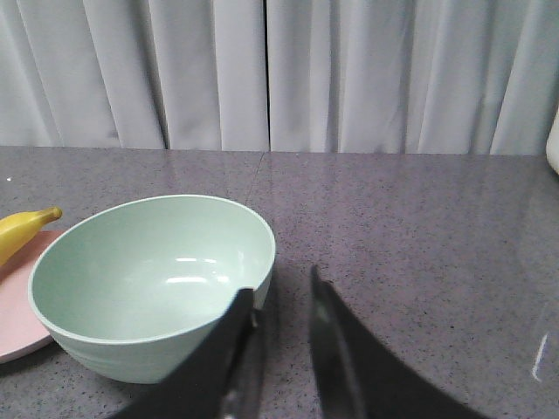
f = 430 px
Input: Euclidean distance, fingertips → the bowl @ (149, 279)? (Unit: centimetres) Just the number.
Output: 35.8
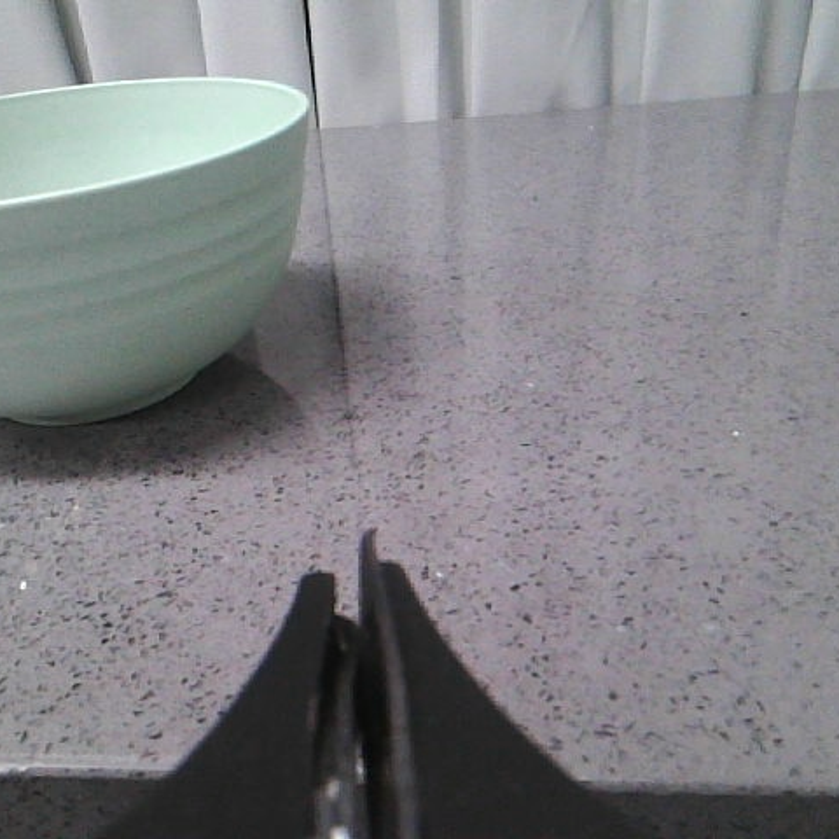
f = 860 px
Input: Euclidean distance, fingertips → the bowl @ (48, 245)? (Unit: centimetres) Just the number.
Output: 15.9
